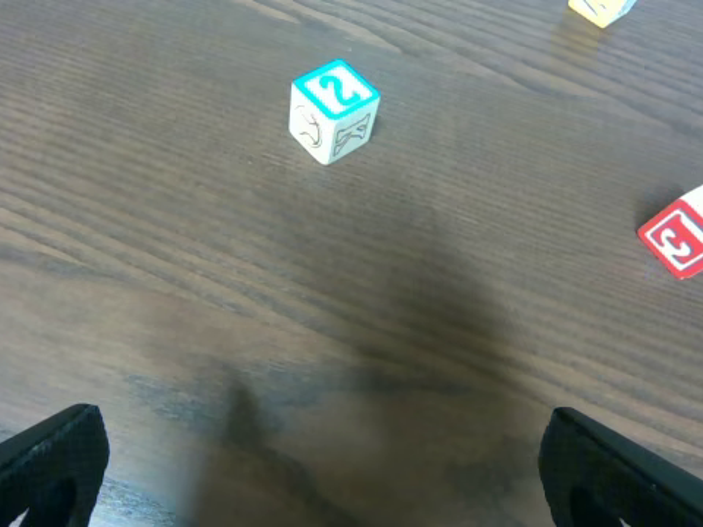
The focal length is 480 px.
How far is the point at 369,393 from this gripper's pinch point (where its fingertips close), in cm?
8.8

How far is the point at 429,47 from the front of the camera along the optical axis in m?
0.280

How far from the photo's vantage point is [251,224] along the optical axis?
20.6 centimetres

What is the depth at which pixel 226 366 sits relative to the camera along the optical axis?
0.579 ft

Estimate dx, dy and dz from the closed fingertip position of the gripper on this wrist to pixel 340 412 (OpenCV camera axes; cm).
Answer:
(0.3, 2.1, 8.1)

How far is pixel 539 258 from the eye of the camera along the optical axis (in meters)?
0.222

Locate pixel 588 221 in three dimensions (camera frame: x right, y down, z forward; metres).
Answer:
(0.114, -0.020, 0.237)

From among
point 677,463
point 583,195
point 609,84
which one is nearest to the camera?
point 677,463

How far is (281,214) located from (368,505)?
12.1 centimetres

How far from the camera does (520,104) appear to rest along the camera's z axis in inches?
10.57

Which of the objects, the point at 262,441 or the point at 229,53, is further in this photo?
the point at 229,53

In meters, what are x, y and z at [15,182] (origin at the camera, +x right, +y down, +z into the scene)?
(-0.147, -0.036, 0.197)

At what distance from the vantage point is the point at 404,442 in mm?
174

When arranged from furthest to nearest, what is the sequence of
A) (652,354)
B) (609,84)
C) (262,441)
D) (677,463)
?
(609,84) → (652,354) → (677,463) → (262,441)

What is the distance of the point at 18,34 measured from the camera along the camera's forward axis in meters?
0.237

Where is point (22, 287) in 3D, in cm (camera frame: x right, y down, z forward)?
(-12.9, 0.9, 17.7)

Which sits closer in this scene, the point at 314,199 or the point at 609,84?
the point at 314,199

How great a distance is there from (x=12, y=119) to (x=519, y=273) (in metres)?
0.245

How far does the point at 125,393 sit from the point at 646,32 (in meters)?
0.371

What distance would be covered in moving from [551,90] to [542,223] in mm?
96

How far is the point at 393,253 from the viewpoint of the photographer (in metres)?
0.211

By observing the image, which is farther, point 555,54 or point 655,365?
point 555,54

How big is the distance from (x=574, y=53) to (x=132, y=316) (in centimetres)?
29.2

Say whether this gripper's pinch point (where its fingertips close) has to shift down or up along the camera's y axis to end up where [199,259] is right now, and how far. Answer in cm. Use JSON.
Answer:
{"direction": "up", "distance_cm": 3.5}

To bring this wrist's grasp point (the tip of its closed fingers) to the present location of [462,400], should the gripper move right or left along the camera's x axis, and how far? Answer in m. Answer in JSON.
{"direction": "right", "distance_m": 0.049}

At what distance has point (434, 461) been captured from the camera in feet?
0.568

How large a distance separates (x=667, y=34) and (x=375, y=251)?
26.9cm
